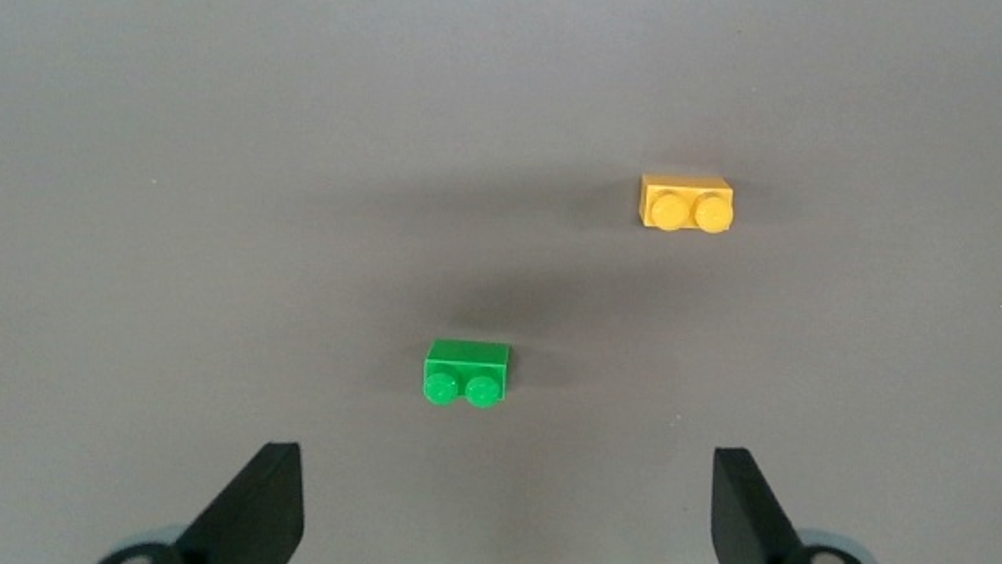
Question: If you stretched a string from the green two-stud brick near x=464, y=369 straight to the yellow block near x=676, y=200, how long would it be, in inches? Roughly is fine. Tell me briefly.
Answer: I get 8 inches.

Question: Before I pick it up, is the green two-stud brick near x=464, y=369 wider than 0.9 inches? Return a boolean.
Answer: true

